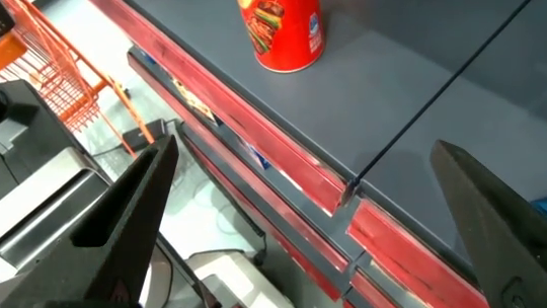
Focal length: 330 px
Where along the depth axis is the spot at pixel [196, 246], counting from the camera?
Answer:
Around 130.5 centimeters.
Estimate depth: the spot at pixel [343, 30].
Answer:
Around 31.3 centimeters.
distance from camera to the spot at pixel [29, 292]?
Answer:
Around 6.6 centimeters.
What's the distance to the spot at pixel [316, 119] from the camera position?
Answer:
Around 27.5 centimeters.
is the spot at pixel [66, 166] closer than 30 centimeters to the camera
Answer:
No.
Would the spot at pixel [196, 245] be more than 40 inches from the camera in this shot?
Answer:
Yes.
